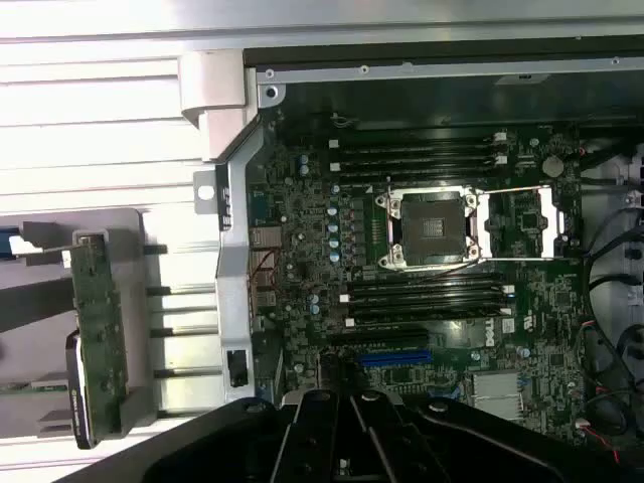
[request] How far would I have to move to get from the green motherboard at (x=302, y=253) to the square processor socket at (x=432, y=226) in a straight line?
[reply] ~12.0 cm.
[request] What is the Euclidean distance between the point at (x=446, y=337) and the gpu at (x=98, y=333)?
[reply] ~29.8 cm.
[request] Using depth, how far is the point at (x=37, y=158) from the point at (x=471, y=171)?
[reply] ~40.3 cm.
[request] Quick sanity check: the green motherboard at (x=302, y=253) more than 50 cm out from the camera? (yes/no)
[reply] No.
